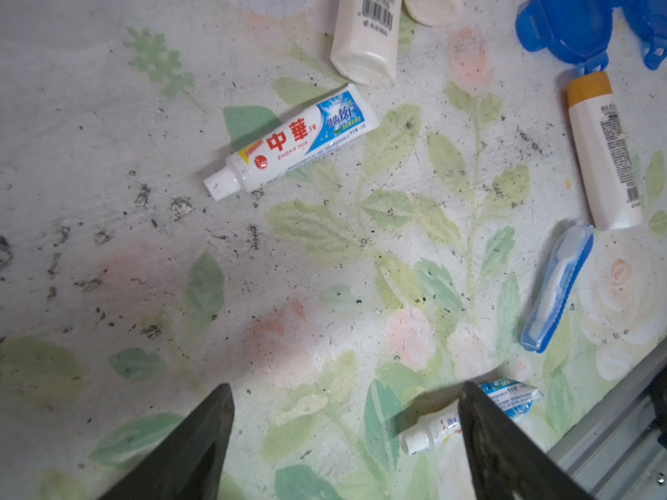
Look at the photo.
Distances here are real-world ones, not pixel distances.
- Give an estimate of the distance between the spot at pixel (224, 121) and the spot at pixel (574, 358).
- 11.8in
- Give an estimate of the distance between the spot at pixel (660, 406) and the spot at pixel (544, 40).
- 12.6in
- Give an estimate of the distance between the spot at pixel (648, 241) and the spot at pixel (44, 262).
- 17.5in
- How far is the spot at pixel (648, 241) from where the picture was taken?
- 9.9in
